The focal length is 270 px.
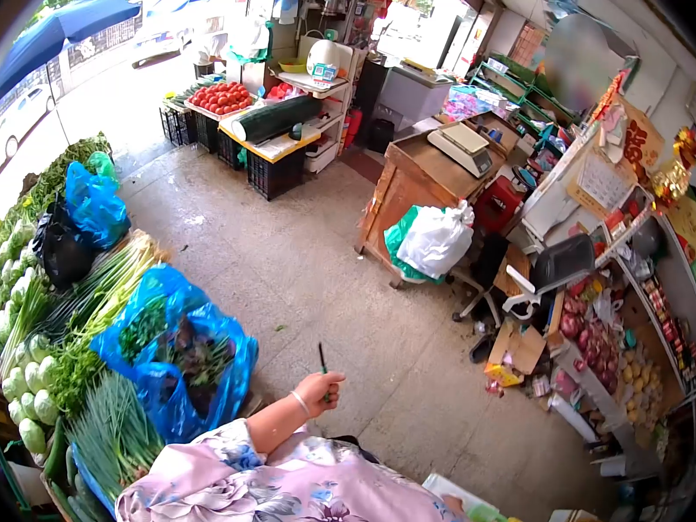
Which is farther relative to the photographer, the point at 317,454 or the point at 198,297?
the point at 198,297

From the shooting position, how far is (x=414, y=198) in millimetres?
1221

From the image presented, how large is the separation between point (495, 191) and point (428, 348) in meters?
1.420

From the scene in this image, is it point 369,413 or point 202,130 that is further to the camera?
point 202,130

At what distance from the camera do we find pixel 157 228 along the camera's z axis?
1594mm

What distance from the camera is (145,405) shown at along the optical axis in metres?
0.507

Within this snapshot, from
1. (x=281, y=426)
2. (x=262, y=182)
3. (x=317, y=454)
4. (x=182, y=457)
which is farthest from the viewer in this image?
(x=262, y=182)

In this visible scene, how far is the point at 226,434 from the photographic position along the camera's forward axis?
309 millimetres

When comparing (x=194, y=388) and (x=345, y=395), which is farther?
(x=345, y=395)

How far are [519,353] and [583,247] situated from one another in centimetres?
75.4

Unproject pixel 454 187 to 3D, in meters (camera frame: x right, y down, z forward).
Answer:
(0.468, -0.329, 1.096)

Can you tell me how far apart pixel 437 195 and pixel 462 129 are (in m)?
0.544

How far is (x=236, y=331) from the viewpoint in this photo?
2.226 ft

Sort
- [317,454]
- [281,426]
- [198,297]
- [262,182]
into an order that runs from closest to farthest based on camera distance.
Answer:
1. [317,454]
2. [281,426]
3. [198,297]
4. [262,182]

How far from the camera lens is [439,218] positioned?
108.2 cm

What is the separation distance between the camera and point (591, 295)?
1026 millimetres

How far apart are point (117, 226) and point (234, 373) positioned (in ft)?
2.804

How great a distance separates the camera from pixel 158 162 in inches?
76.41

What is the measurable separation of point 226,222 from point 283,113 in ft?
2.734

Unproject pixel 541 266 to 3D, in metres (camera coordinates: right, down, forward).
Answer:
(1.284, 0.020, 1.442)

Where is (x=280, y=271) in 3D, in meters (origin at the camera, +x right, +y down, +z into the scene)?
(-0.407, 0.064, 1.576)

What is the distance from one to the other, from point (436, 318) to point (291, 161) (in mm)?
1404

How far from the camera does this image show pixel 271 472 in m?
0.234
